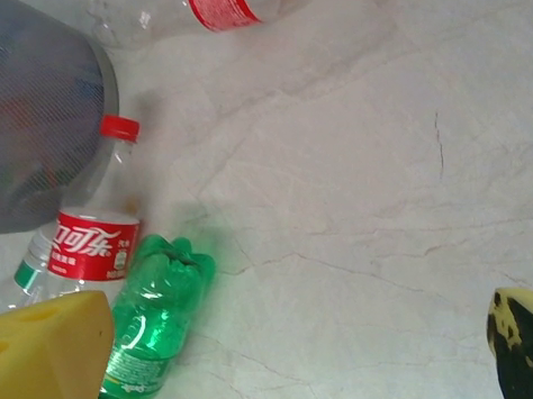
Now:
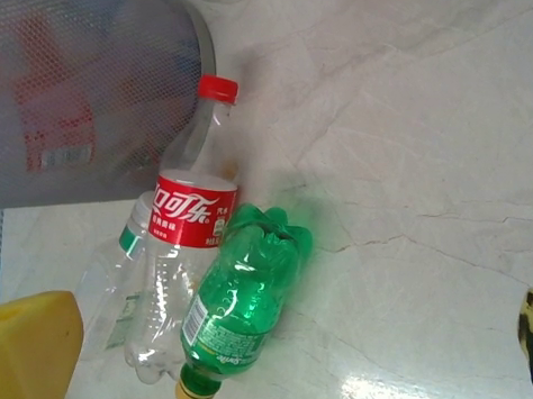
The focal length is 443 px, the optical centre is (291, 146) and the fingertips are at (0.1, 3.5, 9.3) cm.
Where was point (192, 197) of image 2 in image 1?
[93, 231]
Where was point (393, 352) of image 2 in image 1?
[290, 359]
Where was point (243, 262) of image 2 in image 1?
[150, 289]
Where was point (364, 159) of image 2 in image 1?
[259, 188]
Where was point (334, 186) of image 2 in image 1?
[233, 214]
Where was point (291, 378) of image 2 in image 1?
out of view
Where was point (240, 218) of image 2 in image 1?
[146, 248]
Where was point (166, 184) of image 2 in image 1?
[67, 220]
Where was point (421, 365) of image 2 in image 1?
[314, 366]
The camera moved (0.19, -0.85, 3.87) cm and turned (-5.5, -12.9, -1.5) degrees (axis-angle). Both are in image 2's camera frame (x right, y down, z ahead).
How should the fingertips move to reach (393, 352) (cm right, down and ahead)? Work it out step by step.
Same point in image 1: (290, 359)
Lens distortion: small
With the camera's turn undone = (290, 359) rotated by (5.5, 12.9, 1.5) degrees = (384, 314)
Disparity in y = 314 − 352 = -38 px
Pixels from centre = 314 − 146 = 168 px
Depth = (focal length × move down − pixels from centre × move ahead) ÷ disparity = (443 × (-0.85) − 168 × 3.87) ÷ (-38) = (-376.55 − 650.16) ÷ (-38) = -1026.71 ÷ (-38) = 27.0 cm
Right of the camera = (x − centre x) × depth ÷ focal length = (393 − 291) × 27.0 ÷ 443 = 6.2 cm
Down from the camera = (y − centre y) × depth ÷ focal length = (352 − 146) × 27.0 ÷ 443 = 12.6 cm
Offset = (right, down, depth) − fingertips = (6.2, 12.6, 27.0) − (0.1, 3.5, 9.3) = (6.1, 9.1, 17.7) cm
Between the fingers? no
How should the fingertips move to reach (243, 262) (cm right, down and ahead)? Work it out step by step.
Same point in image 1: (150, 289)
Lens distortion: small
With the camera's turn undone = (150, 289) rotated by (5.5, 12.9, 1.5) degrees = (253, 236)
Disparity in y = 236 − 262 = -26 px
Pixels from centre = 236 − 146 = 90 px
Depth = (focal length × move down − pixels from centre × move ahead) ÷ disparity = (443 × (-0.85) − 90 × 3.87) ÷ (-26) = (-376.55 − 348.3) ÷ (-26) = -724.85 ÷ (-26) = 27.9 cm
Right of the camera = (x − centre x) × depth ÷ focal length = (243 − 291) × 27.9 ÷ 443 = -3.0 cm
Down from the camera = (y − centre y) × depth ÷ focal length = (262 − 146) × 27.9 ÷ 443 = 7.3 cm
Offset = (right, down, depth) − fingertips = (-3.0, 7.3, 27.9) − (0.1, 3.5, 9.3) = (-3.1, 3.8, 18.6) cm
Between the fingers? no
